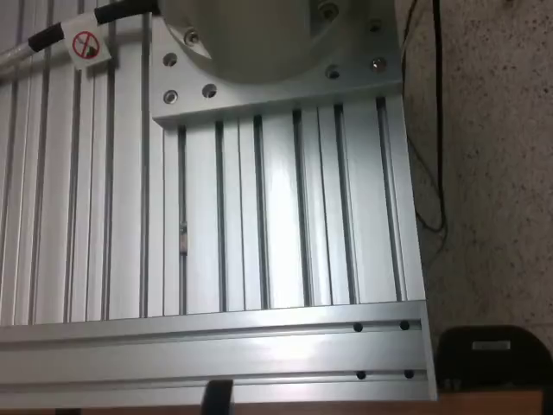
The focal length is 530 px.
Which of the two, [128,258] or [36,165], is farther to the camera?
[36,165]

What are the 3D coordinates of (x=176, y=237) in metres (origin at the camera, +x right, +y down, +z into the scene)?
(-0.072, 0.020, 0.383)

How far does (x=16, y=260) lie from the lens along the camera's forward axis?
415mm

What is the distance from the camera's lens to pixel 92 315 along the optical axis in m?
0.386

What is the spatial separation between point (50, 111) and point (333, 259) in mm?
270

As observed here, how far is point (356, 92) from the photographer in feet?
1.193

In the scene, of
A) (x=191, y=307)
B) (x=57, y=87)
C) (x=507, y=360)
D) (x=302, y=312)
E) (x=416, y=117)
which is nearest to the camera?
(x=302, y=312)

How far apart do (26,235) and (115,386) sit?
0.465 feet

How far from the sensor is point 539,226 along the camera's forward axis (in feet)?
3.442

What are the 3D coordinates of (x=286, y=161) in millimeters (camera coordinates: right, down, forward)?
(8, -34, 377)

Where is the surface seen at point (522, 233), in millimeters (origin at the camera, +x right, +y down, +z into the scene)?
(488, 49, 1055)

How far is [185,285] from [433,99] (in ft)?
3.048

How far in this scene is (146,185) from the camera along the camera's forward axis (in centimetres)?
40.5

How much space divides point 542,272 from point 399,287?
2.705ft

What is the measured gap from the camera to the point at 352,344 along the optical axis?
1.096 feet

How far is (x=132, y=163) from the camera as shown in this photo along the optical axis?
41.1 cm

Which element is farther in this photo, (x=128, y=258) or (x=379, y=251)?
(x=128, y=258)

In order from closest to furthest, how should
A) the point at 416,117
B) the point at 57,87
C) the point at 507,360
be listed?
the point at 57,87
the point at 507,360
the point at 416,117

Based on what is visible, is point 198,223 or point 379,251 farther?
point 198,223

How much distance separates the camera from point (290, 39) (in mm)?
355

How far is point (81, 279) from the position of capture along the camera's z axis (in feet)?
1.300

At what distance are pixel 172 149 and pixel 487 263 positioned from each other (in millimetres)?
838

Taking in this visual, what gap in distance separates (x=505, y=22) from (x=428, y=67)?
180 millimetres
